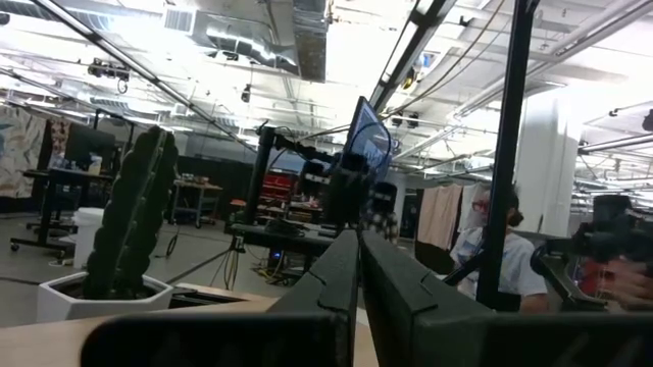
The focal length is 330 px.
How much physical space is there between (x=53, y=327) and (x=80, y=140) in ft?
13.704

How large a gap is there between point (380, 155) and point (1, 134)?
5.868 m

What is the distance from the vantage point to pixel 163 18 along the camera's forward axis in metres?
3.309

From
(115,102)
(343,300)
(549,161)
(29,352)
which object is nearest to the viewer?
(343,300)

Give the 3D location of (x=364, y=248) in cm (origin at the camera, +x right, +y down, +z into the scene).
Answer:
(1.0, 1.7, 9.2)

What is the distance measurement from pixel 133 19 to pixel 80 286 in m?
3.825

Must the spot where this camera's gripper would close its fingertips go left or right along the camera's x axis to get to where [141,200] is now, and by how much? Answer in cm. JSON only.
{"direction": "left", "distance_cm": 24.0}

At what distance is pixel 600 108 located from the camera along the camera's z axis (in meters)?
4.029

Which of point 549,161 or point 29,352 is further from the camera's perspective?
point 549,161

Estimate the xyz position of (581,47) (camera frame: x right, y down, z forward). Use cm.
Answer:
(222.4, -123.1, 289.0)

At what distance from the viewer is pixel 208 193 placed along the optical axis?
5601mm

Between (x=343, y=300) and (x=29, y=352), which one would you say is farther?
(x=29, y=352)

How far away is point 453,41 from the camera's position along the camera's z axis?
3.290 m

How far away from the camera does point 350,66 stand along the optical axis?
4061mm

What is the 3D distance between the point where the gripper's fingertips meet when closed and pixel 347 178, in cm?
46.9

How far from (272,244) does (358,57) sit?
10.326ft

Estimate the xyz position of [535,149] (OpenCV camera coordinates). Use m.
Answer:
(2.272, -0.412, 3.624)

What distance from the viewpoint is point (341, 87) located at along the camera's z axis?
4.819 metres

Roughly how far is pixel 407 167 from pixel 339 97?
173.6 centimetres

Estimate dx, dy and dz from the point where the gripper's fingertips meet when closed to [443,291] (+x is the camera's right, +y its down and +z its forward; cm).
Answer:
(1.3, 0.2, -4.4)

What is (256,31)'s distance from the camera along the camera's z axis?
12.124 feet

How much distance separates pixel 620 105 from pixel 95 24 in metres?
5.924

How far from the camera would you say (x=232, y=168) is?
5.645 metres

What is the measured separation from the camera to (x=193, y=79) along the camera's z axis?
194.14 inches

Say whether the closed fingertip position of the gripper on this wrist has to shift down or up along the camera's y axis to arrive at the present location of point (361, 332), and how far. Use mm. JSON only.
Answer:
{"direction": "down", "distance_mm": 148}

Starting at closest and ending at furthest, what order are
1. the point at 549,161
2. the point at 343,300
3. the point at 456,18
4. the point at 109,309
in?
the point at 343,300 → the point at 109,309 → the point at 456,18 → the point at 549,161
